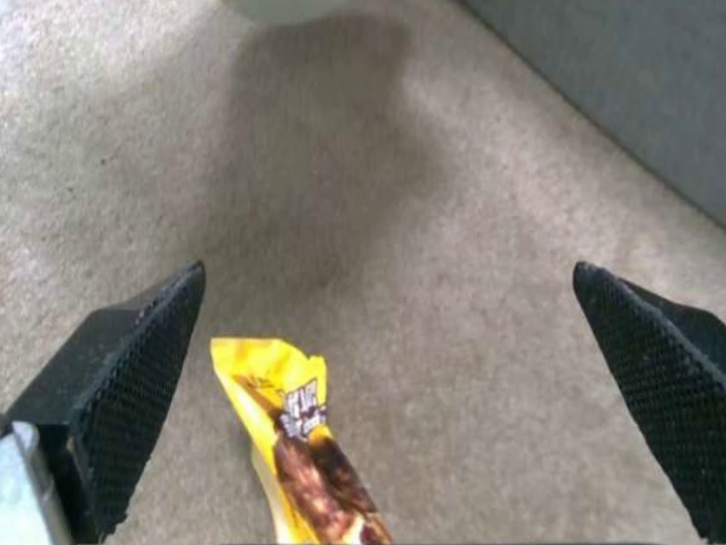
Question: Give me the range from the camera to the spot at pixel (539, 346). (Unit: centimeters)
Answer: 31.0 centimeters

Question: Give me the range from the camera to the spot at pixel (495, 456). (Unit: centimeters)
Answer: 27.8 centimeters

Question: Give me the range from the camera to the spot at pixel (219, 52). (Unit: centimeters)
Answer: 42.6 centimeters

